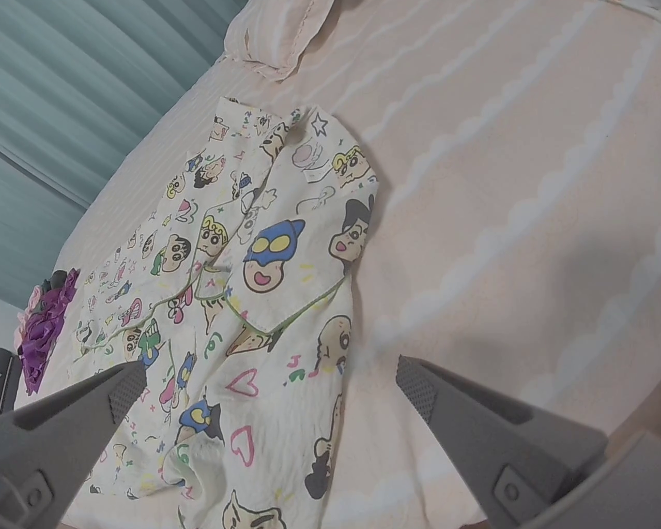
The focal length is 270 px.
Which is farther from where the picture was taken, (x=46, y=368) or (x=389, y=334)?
(x=46, y=368)

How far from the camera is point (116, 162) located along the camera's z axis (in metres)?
1.224

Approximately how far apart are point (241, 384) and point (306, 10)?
573mm

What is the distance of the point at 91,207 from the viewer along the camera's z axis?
1034 millimetres

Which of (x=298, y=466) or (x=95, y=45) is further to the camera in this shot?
(x=95, y=45)

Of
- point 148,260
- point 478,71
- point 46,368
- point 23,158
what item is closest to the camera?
point 478,71

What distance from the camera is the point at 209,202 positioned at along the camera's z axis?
1.024ft

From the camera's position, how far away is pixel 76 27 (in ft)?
2.000

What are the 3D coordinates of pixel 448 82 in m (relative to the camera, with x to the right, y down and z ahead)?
(0.119, -0.163, 0.215)

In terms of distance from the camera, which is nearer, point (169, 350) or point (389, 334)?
point (389, 334)

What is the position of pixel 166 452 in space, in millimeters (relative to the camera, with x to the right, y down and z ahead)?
(-106, 137, 145)

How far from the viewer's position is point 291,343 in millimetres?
163

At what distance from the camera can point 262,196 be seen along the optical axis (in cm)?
26.8

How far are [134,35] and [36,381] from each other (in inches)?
63.34

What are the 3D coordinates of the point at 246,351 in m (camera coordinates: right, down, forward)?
(-0.057, 0.063, 0.178)

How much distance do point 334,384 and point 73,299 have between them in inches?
31.24

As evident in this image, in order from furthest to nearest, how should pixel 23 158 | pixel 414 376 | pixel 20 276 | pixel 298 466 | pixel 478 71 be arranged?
pixel 20 276 → pixel 23 158 → pixel 478 71 → pixel 298 466 → pixel 414 376

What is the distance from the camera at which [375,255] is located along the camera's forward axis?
18.7 centimetres

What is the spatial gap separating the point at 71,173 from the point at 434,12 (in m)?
1.952

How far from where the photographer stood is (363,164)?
0.673 feet

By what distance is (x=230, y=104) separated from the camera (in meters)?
0.340

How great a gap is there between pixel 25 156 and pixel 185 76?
3.750 feet

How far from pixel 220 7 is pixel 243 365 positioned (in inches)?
68.32
